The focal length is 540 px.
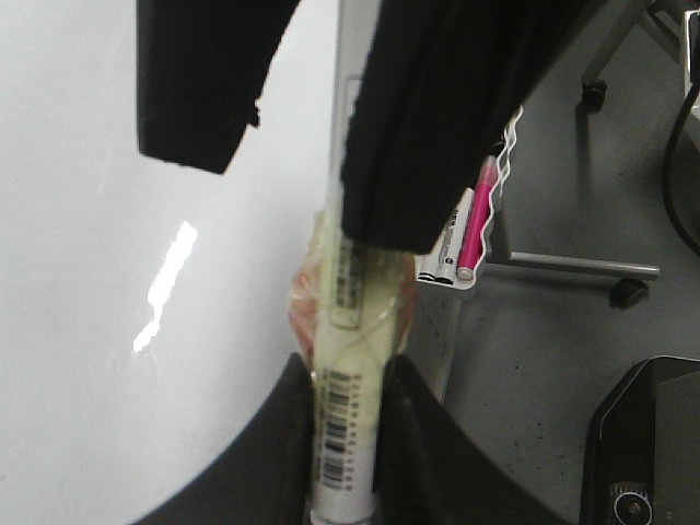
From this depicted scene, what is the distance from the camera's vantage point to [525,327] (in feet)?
3.67

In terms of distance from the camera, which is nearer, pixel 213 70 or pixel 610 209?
pixel 213 70

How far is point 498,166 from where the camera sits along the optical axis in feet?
1.73

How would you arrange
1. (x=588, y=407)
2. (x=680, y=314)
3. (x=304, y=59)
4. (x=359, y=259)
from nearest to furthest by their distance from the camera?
(x=359, y=259) < (x=304, y=59) < (x=588, y=407) < (x=680, y=314)

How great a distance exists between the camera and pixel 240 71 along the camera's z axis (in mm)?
102

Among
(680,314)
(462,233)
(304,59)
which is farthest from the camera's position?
(680,314)

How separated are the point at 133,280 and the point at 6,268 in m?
0.05

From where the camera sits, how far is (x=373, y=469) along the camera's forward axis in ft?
0.34

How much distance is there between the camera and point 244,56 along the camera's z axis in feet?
0.33

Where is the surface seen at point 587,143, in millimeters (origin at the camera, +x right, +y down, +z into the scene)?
(571, -233, 1308)

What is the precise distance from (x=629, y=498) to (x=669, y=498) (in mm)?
74

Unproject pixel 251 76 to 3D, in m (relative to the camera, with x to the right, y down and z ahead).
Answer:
(-0.019, -0.031, 0.102)

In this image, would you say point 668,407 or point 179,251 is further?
point 668,407

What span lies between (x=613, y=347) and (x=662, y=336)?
0.377 ft

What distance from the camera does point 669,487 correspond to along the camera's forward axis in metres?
0.71

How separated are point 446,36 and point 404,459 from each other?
0.06m

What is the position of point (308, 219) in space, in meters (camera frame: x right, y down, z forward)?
(-0.025, -0.013, 0.323)

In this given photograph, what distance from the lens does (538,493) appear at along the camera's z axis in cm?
97.7

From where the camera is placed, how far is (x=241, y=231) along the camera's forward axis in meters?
0.30

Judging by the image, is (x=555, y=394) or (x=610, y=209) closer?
(x=555, y=394)

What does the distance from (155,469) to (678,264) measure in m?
1.25

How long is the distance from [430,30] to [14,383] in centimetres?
24.2

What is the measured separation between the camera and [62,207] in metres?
0.26
